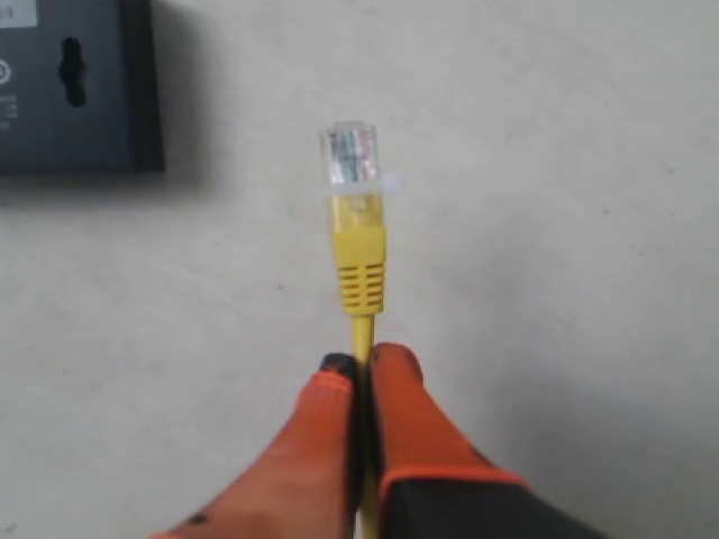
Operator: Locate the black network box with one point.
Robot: (69,88)
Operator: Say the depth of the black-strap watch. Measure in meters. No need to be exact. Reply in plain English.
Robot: I don't see any black-strap watch in this image.
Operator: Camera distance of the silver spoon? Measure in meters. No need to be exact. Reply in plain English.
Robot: I can't tell, because I don't see any silver spoon.
